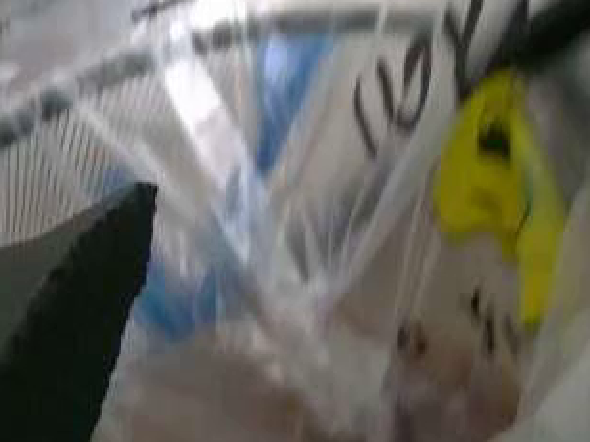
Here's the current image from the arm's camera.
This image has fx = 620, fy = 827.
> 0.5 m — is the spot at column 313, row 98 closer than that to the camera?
yes
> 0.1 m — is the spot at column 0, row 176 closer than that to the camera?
no
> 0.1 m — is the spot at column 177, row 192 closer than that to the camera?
no
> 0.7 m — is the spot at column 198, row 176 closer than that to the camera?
yes
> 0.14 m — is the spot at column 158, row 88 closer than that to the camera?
no
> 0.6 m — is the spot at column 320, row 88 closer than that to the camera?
yes
